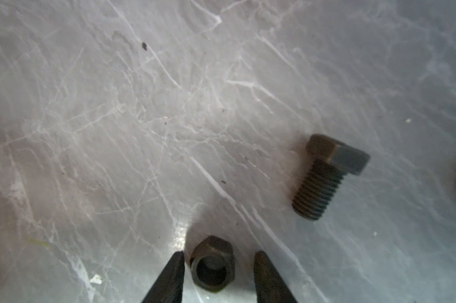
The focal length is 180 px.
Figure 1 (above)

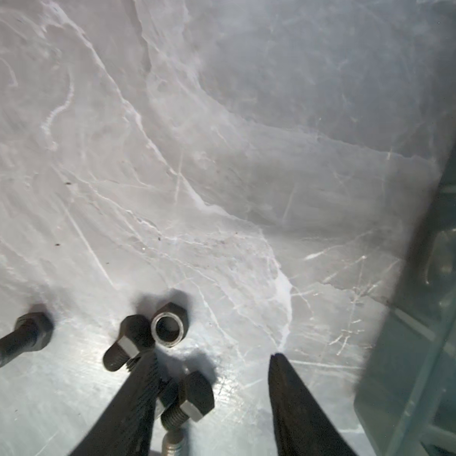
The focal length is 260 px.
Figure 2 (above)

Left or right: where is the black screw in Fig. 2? left
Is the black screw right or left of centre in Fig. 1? right
